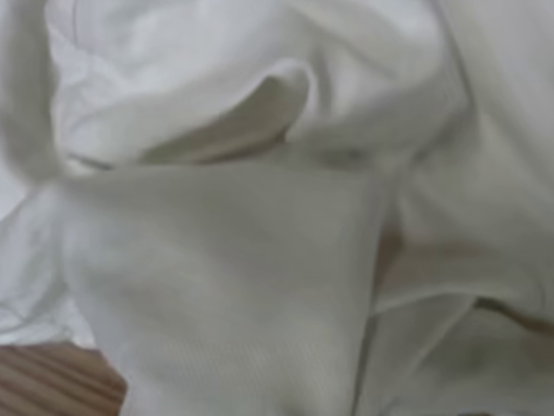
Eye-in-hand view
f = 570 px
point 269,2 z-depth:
18 centimetres
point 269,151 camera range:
19 centimetres
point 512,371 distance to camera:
20 centimetres
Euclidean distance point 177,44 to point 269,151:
5 centimetres
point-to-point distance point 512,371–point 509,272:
4 centimetres
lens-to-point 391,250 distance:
20 centimetres
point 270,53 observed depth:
18 centimetres
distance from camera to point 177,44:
19 centimetres
